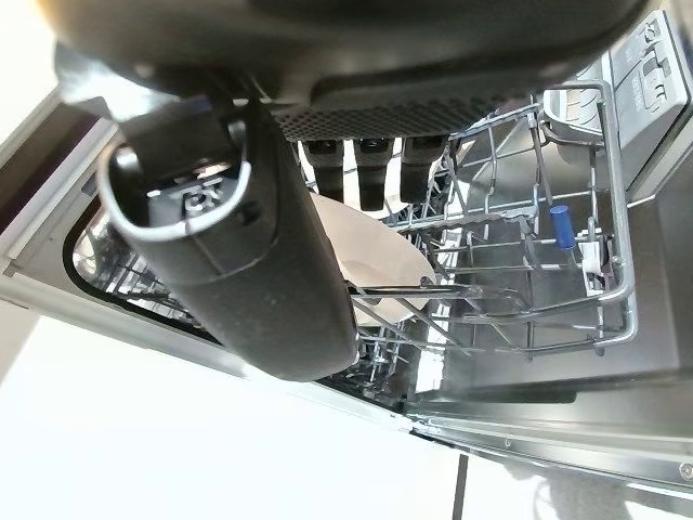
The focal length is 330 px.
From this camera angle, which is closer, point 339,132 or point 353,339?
point 339,132

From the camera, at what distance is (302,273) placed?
68mm

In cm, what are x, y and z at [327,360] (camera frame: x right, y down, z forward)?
(-0.6, 2.6, 9.8)

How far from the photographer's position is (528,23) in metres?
0.04

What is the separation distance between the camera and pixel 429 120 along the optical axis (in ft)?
0.22

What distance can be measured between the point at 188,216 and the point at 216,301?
0.067 feet

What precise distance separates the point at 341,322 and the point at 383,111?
2.05 inches

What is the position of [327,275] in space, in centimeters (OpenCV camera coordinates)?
(-0.4, 0.1, 7.5)

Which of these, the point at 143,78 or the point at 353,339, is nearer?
the point at 143,78

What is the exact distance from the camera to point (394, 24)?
4.1 centimetres

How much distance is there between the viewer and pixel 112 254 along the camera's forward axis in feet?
0.85

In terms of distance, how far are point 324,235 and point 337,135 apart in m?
0.02

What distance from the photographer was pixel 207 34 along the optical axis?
4.1 cm

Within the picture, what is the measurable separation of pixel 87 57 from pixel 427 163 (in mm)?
126

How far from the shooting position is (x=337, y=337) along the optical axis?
0.299ft

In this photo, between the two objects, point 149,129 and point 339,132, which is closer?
point 149,129

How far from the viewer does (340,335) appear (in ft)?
0.30

